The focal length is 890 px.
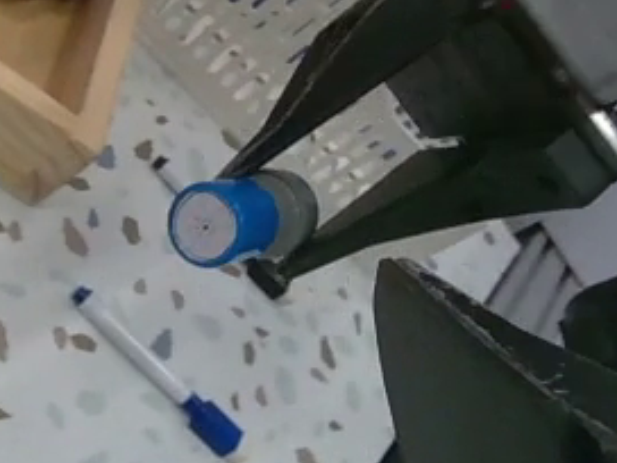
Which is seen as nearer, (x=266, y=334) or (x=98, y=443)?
(x=98, y=443)

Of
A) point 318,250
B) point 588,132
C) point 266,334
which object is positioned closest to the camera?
point 588,132

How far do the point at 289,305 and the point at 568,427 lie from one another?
439 mm

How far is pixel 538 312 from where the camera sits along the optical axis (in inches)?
30.70

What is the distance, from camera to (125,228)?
1.457 feet

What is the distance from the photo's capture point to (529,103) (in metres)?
0.271

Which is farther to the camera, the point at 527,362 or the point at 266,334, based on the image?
the point at 266,334

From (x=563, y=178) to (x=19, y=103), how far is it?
0.212 m

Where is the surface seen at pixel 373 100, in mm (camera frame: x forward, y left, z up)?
(528, -37, 78)

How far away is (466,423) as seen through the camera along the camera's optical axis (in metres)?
0.109

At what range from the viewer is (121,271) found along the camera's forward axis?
43.0cm

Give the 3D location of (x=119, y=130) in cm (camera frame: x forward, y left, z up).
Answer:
(47.5, 10.4, 5.5)

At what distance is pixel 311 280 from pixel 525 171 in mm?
291

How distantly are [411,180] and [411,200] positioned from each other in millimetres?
13

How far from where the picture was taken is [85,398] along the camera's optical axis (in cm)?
37.9

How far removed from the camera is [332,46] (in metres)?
0.331

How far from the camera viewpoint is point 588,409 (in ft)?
0.291

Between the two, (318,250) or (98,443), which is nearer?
(318,250)

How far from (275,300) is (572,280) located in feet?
1.452

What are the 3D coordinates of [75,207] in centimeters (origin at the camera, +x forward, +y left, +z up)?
(42.4, 11.4, 1.1)

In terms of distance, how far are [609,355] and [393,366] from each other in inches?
17.00

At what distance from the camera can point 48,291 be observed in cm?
38.7

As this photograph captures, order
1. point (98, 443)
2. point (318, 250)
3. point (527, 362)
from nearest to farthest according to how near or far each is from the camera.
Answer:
point (527, 362) → point (318, 250) → point (98, 443)
